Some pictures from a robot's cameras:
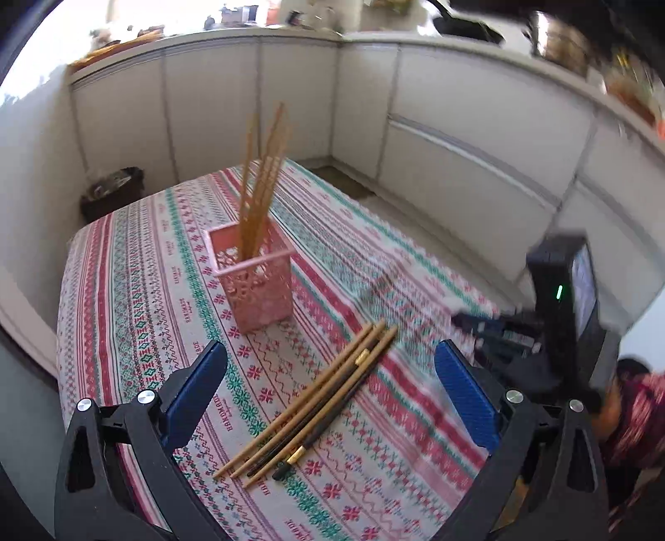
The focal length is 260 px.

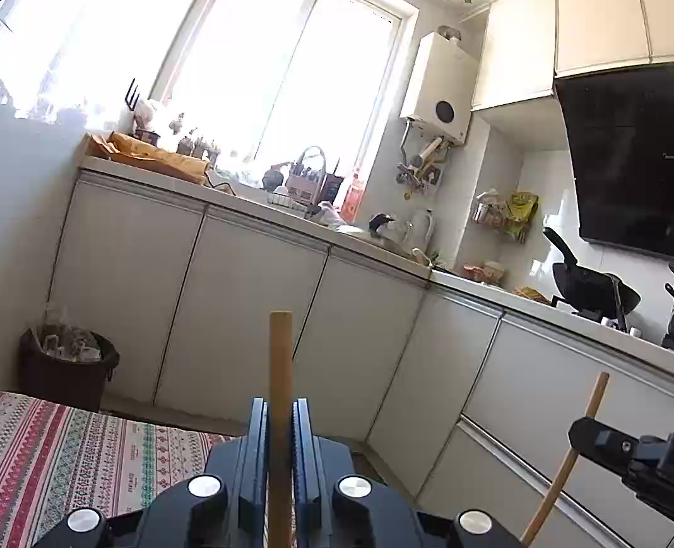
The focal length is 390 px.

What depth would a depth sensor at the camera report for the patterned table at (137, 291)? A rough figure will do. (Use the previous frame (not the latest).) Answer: 12 inches.
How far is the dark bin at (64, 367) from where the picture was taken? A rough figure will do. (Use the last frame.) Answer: 29 inches.
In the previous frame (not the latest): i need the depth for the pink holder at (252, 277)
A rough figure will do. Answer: 9 inches.
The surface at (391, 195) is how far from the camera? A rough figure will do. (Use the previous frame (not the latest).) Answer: 43 inches.
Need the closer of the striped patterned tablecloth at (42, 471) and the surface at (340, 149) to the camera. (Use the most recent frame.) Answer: The striped patterned tablecloth at (42, 471).
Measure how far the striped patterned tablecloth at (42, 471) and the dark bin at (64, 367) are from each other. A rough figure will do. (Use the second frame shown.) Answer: 18 inches.
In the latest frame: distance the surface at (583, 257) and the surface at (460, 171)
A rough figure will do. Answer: 29 inches.
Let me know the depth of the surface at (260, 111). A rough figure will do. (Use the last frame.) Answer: 69 inches.
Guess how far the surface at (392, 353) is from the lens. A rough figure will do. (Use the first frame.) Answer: 11 inches.
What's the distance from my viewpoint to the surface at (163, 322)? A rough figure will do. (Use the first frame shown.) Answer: 11 inches.
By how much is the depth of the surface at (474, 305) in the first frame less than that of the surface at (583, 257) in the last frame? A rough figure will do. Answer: 41 inches.
